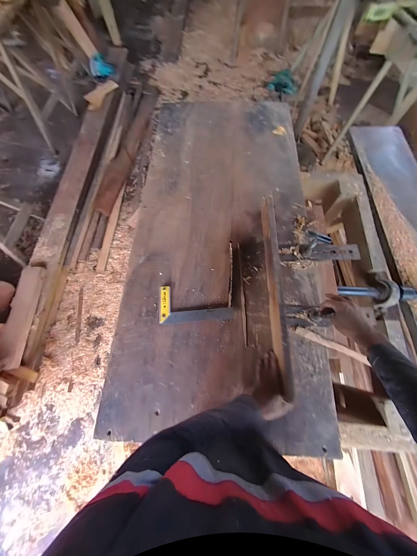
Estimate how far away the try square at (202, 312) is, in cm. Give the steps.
Edge pixels: (159, 309), (234, 309)
Physical size ≈ 26.4 cm
Size in pixels = 234 - 159 = 75 px
Focal length ≈ 190 px
Distance from the camera = focal length × physical size / size in pixels = 190 × 26.4 / 75 = 66.9 cm
